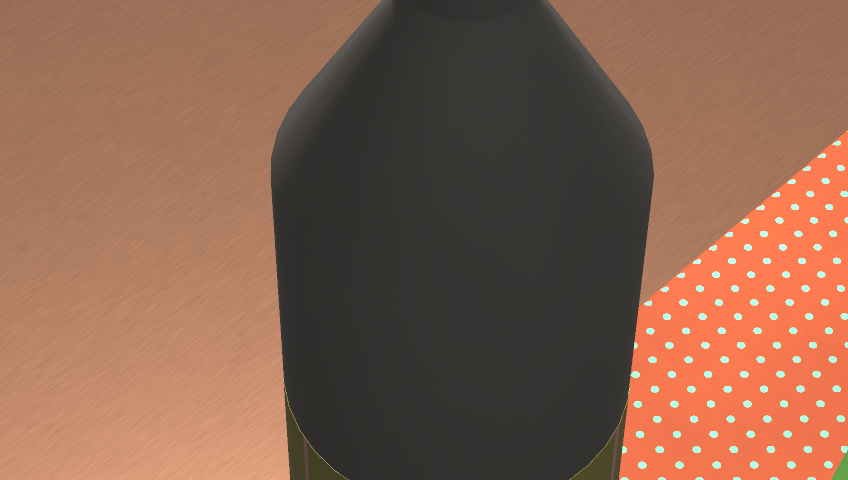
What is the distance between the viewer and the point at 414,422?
57.8cm

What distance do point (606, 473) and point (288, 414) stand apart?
0.268 feet

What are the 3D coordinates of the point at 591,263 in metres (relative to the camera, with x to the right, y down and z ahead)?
(0.037, 0.005, 0.550)

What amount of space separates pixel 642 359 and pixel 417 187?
0.305 m

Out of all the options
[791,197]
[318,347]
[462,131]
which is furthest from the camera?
[791,197]

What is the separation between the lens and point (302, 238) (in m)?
0.556

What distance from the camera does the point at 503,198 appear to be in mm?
535

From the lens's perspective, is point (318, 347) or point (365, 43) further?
point (318, 347)

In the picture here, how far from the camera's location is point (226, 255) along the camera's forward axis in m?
1.658

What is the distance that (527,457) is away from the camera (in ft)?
1.942

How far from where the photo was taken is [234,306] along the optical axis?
1.631m

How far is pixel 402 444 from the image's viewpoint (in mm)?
586

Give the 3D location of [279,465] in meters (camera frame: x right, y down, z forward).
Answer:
(-0.090, 0.140, 1.553)

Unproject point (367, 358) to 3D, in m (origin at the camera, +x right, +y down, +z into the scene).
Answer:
(-0.013, 0.027, 0.566)

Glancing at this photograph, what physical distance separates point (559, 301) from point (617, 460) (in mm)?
102

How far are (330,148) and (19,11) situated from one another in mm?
1290

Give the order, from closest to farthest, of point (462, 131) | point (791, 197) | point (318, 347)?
point (462, 131) → point (318, 347) → point (791, 197)

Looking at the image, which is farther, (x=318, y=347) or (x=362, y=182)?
(x=318, y=347)

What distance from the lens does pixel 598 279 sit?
55.3cm

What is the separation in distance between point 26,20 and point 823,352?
1.070 meters

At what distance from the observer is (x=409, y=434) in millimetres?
582

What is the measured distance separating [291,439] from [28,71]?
1167 mm

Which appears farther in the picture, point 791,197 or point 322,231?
point 791,197
